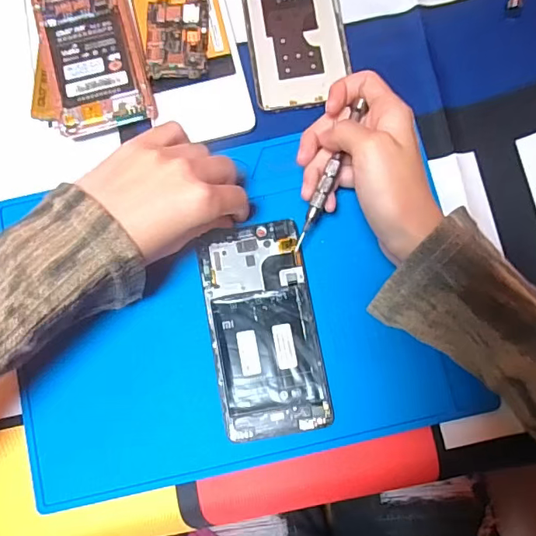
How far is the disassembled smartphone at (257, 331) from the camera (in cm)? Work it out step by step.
Opposite edges: (249, 225), (284, 435)
True span across the view ~ 14.9 cm
Apparent span = sqrt((284 - 249)**2 + (435 - 225)**2) = 213 px
Focal length ~ 470 px
Depth = focal length * true span / apparent span = 470 * 14.9 / 213 = 32.9 cm
